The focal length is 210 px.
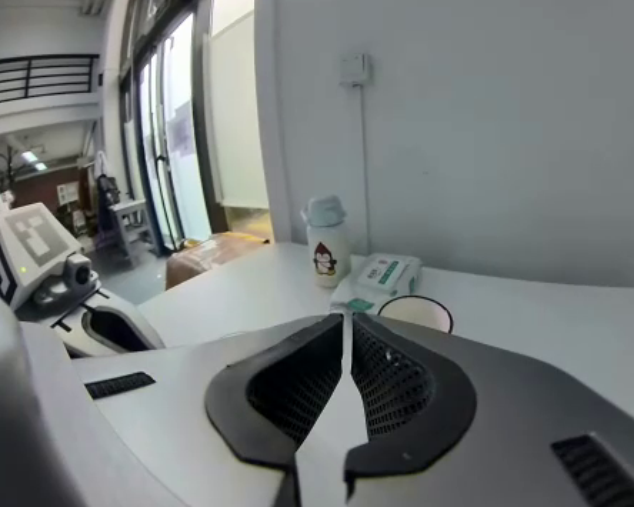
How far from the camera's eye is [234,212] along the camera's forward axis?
1.588 m

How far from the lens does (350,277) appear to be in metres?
0.386

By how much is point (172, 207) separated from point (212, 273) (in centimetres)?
191.2

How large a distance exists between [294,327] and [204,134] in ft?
5.642

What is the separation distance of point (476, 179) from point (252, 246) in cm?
79.3

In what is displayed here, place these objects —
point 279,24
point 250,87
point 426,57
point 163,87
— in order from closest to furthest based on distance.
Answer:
point 426,57 → point 279,24 → point 250,87 → point 163,87

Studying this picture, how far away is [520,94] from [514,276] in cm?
45.2

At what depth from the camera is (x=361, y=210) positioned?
0.610 meters

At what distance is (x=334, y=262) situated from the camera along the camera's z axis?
424mm

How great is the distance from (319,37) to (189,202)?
5.847ft

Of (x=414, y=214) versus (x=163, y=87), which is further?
(x=163, y=87)

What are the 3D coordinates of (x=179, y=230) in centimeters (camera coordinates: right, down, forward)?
(-143.4, -19.0, 208.5)

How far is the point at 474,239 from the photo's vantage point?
0.465 meters

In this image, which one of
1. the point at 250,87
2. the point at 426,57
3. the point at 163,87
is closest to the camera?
the point at 426,57

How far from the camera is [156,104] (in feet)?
5.340

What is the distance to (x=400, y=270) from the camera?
0.375m

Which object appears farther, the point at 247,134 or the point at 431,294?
the point at 247,134

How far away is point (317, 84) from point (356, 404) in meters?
0.729

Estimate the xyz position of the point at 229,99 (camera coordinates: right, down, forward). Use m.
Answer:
(-0.603, -0.965, 1.142)

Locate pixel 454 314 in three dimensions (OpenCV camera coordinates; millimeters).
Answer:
(226, 111, 322)

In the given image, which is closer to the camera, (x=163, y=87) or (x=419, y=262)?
(x=419, y=262)

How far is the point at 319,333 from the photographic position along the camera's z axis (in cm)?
9.7

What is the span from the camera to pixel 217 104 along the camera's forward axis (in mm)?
1220
